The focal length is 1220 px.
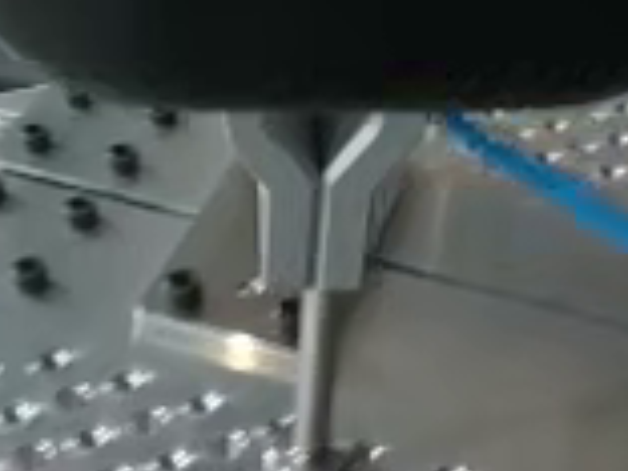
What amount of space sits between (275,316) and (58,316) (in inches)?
2.25

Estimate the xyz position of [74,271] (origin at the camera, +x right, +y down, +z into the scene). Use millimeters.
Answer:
(-66, 10, 331)

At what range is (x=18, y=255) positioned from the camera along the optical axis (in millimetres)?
335

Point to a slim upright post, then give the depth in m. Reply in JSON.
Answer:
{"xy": [316, 380], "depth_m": 0.260}

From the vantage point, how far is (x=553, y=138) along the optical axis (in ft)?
1.306

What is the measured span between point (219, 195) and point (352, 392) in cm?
8.2

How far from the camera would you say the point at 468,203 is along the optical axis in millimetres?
368

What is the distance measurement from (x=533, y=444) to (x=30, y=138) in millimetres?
178

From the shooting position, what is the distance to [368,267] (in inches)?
13.40

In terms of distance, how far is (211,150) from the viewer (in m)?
0.377

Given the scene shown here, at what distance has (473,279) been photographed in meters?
0.340

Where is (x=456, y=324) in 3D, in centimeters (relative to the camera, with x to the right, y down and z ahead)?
(3.7, 2.3, 32.5)

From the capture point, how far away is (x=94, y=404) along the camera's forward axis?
0.293 m

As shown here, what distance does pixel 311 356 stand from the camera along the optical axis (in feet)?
0.842
